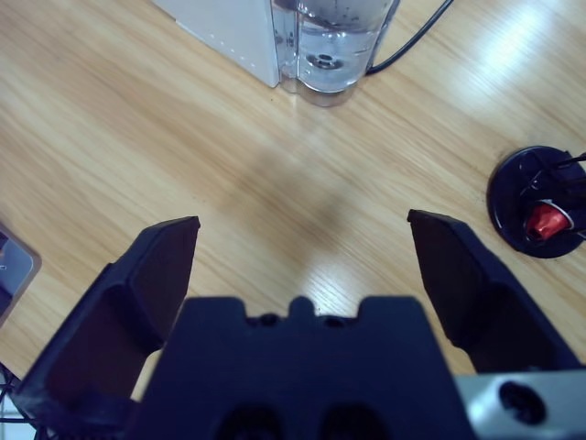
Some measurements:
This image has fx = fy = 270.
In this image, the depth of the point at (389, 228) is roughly 26.6 centimeters.
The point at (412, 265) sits 26.4 centimeters from the camera.
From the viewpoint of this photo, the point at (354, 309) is 26.1 centimeters away.
